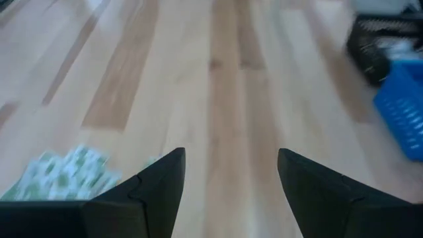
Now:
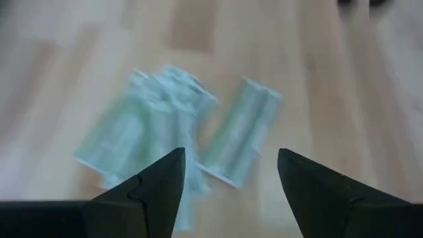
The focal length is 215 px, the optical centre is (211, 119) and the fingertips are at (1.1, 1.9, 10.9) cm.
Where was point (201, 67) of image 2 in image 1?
[111, 145]
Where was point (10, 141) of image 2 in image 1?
out of view
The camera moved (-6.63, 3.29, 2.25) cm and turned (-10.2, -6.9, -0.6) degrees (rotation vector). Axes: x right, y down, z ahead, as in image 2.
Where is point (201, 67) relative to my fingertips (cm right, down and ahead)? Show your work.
In image 1: (111, 145)
Lens distortion: small
Without the rotation = (111, 145) rotated by (10.2, 6.9, 0.6) degrees = (141, 105)
Parallax in x = 141 - 201 = -60 px
Pixels from centre = 141 - 211 = -70 px
Depth = (focal length * move right - pixels from centre * move ahead) / parallax = (215 * (-6.63) - (-70) * 2.25) / (-60) = (-1425.45 - (-157.5)) / (-60) = -1267.95 / (-60) = 21.1 cm
Right of the camera = (x - centre x) * depth / focal length = (201 - 211) * 21.1 / 215 = -1.0 cm
Down from the camera = (y - centre y) * depth / focal length = (67 - 119) * 21.1 / 215 = -5.1 cm
Offset = (right, down, depth) - fingertips = (-1.0, -5.1, 21.1) - (1.1, 1.9, 10.9) = (-2.1, -7.0, 10.2) cm
Is that point where the fingertips would close? no
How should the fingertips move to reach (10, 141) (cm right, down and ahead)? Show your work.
In image 1: out of view, so can't triangulate
Estimated depth: about 17.7 cm
Right of the camera: about -16.8 cm
Down from the camera: about 1.8 cm
Offset = (right, down, depth) - fingertips = (-16.8, 1.8, 17.7) - (1.1, 1.9, 10.9) = (-17.9, -0.1, 6.8) cm
Is that point where the fingertips would close? no
